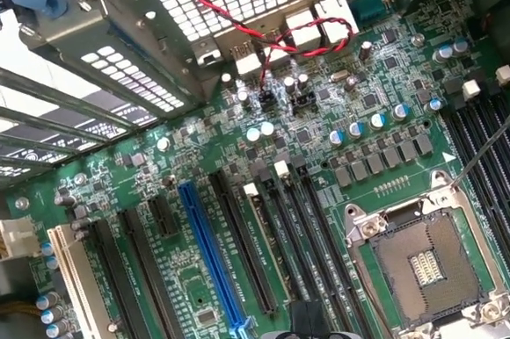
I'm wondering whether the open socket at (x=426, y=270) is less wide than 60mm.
Yes.

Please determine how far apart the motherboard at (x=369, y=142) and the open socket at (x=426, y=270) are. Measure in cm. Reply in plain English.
The estimated distance from the open socket at (x=426, y=270) to the motherboard at (x=369, y=142) is 8.4cm.

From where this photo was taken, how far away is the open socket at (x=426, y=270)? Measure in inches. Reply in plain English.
The open socket at (x=426, y=270) lies at roughly 8.1in from the camera.

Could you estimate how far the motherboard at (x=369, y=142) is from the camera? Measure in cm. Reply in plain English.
The motherboard at (x=369, y=142) is at a depth of 21.1cm.

